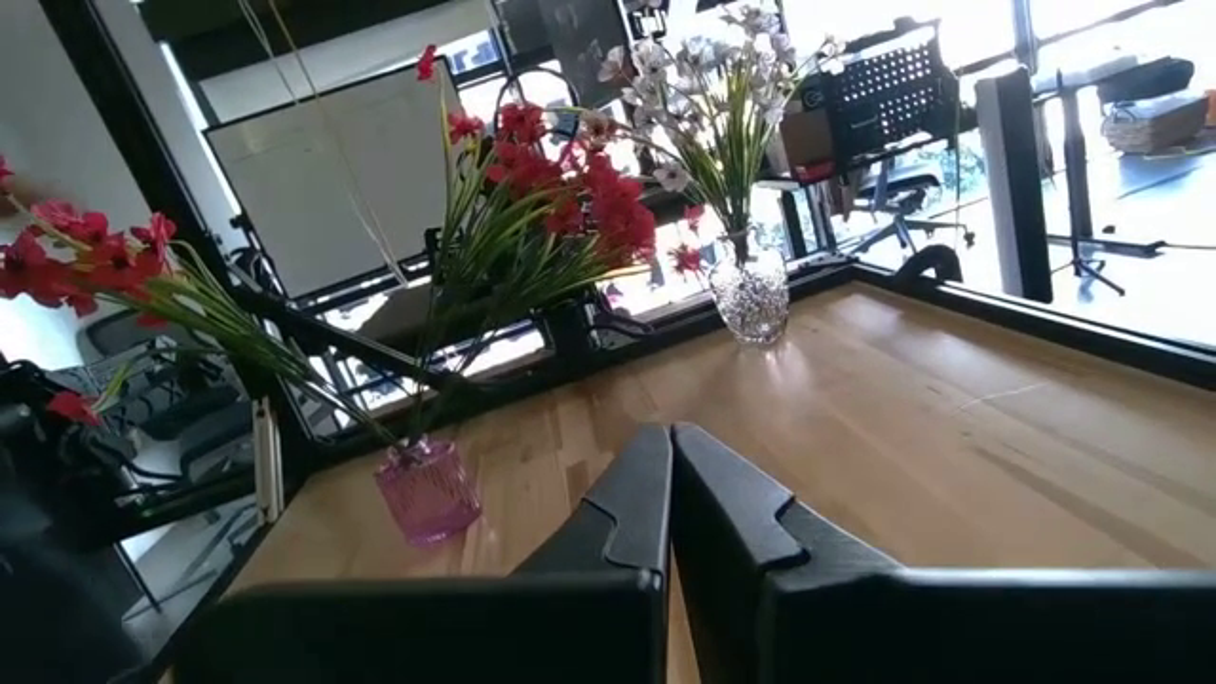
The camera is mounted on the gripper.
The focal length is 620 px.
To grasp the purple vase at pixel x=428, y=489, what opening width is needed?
6.8 cm

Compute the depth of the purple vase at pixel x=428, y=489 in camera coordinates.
50.9 cm

